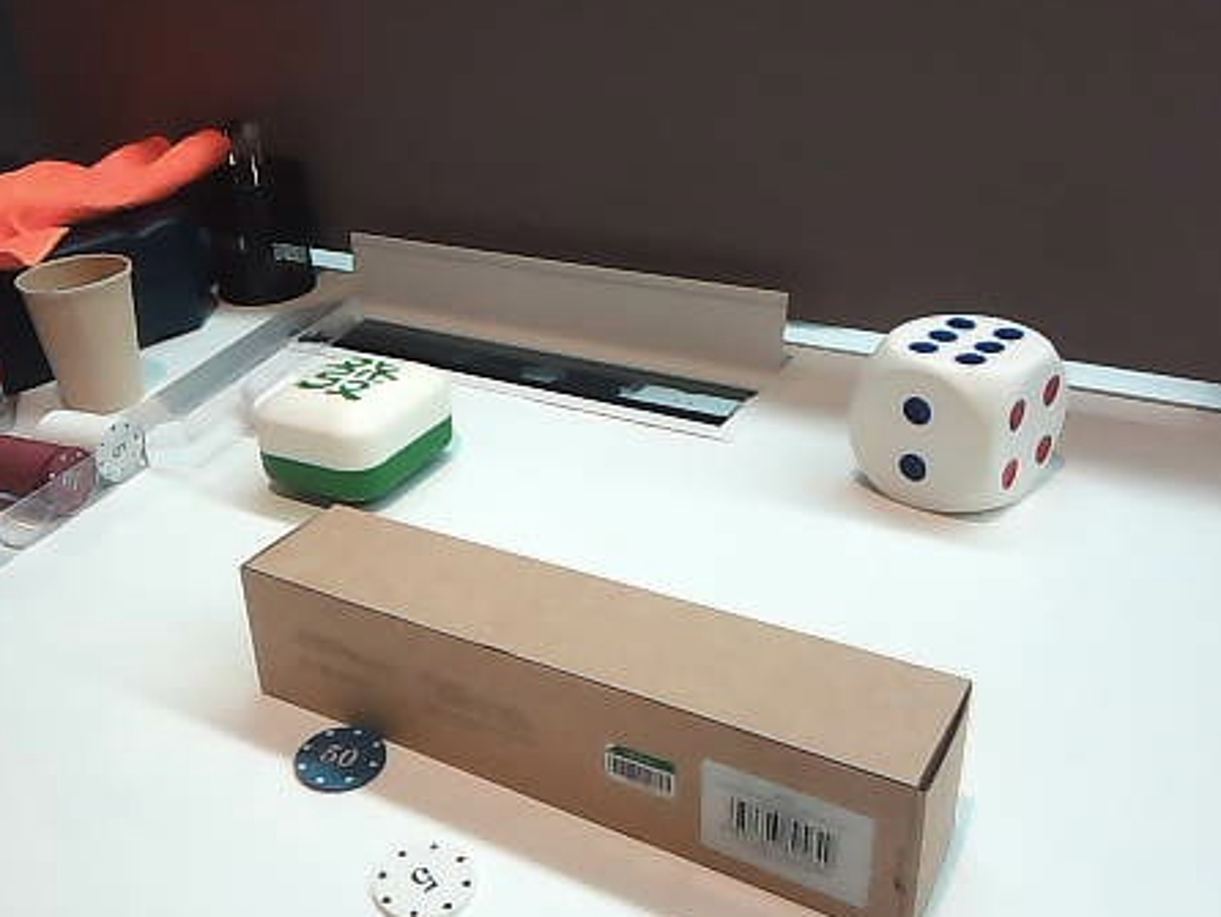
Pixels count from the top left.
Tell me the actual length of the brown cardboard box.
Along its longest axis, the brown cardboard box measures 29.1 centimeters.

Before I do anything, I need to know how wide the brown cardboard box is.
The brown cardboard box is approximately 8.8 centimeters in width.

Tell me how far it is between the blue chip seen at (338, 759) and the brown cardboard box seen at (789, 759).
The Euclidean distance from the blue chip seen at (338, 759) to the brown cardboard box seen at (789, 759) measures 19.4 centimeters.

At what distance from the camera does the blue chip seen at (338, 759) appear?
In camera coordinates, the blue chip seen at (338, 759) has a depth of 52.0 centimeters.

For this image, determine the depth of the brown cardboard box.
The distance from the camera to the brown cardboard box is 41.2 centimeters.

